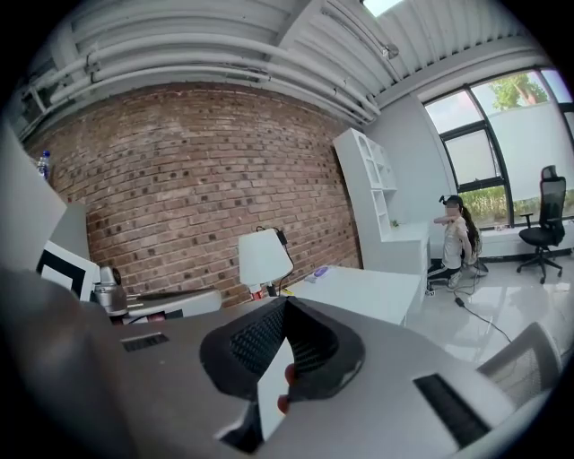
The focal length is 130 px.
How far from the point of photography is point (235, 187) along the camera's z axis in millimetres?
817

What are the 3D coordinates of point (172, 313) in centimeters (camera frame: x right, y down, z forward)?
(-9.5, 6.9, 8.0)

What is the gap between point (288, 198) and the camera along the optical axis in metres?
1.01

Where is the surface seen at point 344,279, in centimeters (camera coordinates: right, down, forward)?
(31.5, 27.8, 69.8)

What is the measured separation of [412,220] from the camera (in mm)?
1565

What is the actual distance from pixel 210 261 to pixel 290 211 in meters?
0.64

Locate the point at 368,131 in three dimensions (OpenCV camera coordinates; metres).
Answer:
(1.389, -1.710, 1.848)

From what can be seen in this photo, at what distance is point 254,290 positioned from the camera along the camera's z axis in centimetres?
60.5

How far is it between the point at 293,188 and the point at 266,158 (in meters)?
0.31

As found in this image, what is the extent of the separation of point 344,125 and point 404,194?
135.3 cm

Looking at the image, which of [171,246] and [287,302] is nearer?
[287,302]

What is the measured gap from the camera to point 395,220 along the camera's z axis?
165.0 centimetres

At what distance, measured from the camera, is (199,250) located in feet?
2.24

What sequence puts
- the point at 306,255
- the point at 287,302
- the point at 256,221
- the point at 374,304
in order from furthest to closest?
the point at 306,255
the point at 256,221
the point at 374,304
the point at 287,302

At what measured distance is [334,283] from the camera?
26.92 inches

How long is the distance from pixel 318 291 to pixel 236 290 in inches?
19.36

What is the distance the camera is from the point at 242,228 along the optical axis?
0.82 meters

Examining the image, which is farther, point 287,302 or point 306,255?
point 306,255

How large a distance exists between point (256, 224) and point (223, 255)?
0.28 m

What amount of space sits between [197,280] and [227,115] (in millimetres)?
1177

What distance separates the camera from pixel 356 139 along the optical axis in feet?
3.62

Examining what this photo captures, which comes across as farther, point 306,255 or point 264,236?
point 306,255

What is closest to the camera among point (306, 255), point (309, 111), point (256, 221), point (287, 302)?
point (287, 302)
